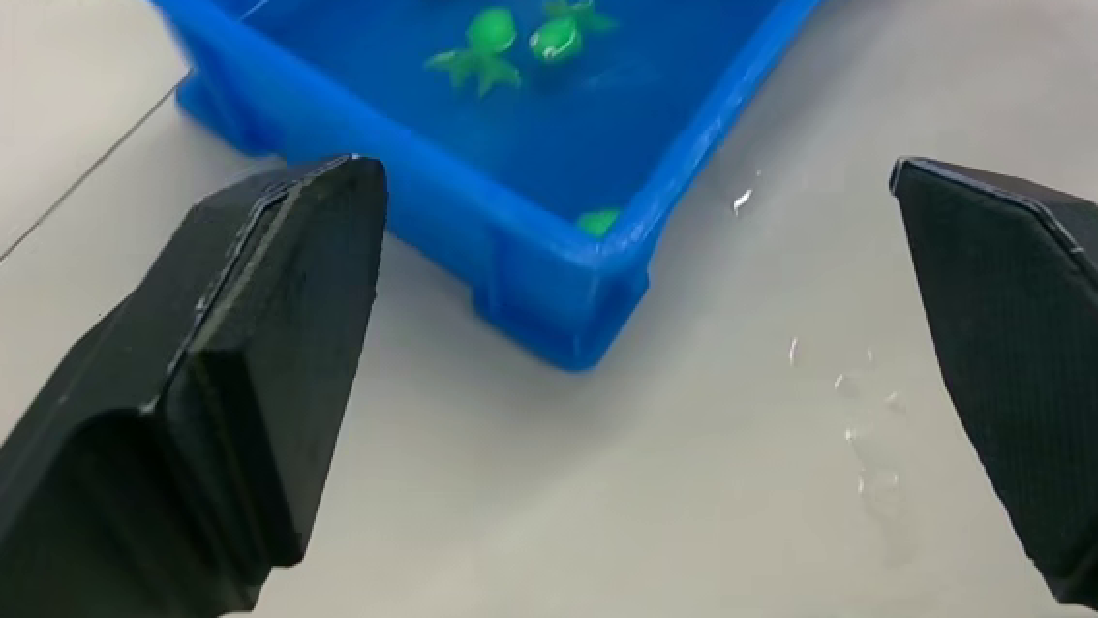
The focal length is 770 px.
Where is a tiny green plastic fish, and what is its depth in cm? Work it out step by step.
Position in the image: (490, 33)
Edges: (456, 88), (516, 34)
Size in pixels = √((516 − 456)² + (88 − 34)²) = 81 px
Actual size ≈ 3.2 cm
Distance = focal length × actual size ÷ size in pixels = 770 × 3.2 ÷ 81 = 30.4 cm
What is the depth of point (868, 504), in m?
0.236
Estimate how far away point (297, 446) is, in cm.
6.8
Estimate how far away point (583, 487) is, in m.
0.231
